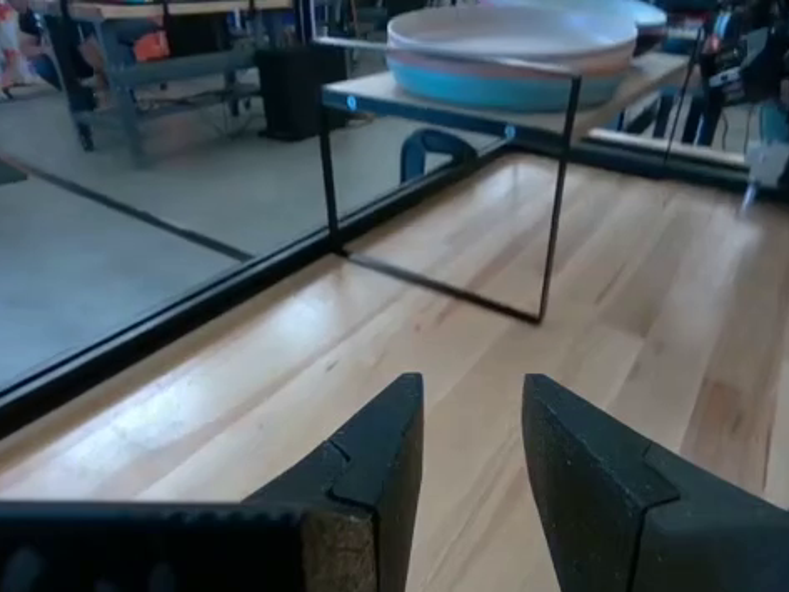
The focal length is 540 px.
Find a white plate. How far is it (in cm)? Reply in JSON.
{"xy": [517, 32], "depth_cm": 46.0}
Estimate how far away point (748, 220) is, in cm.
58.7
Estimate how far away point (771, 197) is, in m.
0.64
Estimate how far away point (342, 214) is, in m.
0.52
